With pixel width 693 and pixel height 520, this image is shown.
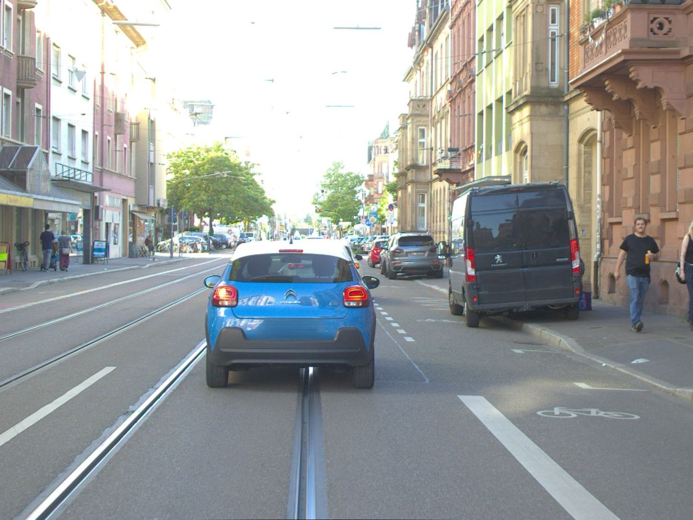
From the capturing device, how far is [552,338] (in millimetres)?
24212

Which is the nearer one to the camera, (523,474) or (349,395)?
(523,474)

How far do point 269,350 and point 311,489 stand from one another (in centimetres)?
490

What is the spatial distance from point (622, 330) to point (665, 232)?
17.7ft

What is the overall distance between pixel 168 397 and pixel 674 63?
14.6 m

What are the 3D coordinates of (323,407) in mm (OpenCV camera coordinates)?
(-216, 1368, 13818)

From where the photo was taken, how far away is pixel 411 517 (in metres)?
8.24

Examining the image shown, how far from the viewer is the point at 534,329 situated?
86.9 feet

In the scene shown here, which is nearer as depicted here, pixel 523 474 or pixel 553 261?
pixel 523 474

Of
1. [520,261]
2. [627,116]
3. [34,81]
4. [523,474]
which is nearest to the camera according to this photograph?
[523,474]

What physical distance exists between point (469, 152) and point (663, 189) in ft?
123

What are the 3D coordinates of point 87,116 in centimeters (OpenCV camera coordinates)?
(-1219, -670, 6971)

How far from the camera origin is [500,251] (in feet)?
85.4

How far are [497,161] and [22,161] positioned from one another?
17.7 metres

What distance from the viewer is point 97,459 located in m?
10.2

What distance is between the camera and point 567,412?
44.1 feet

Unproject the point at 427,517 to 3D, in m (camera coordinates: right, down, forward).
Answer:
(0.45, 1.42, 8.30)

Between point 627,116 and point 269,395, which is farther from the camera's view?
point 627,116

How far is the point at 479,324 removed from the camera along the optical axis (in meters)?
27.1

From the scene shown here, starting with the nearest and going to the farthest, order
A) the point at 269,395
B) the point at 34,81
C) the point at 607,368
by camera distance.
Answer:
the point at 269,395, the point at 607,368, the point at 34,81

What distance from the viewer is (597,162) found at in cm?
3757

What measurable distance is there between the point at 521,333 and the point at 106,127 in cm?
5340

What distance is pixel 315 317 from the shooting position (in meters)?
14.0
